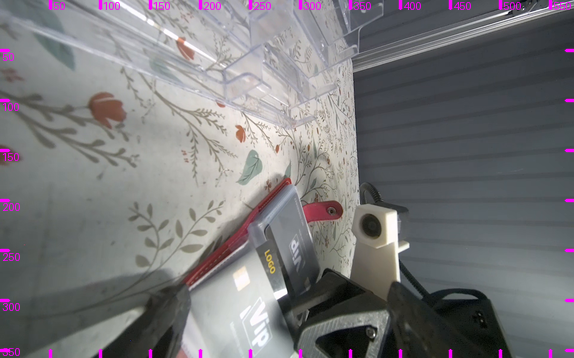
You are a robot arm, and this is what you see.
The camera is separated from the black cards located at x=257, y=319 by 4.7 inches.
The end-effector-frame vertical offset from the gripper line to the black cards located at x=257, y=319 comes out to 1.4 inches down.
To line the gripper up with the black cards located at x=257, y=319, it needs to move 0.7 inches left.
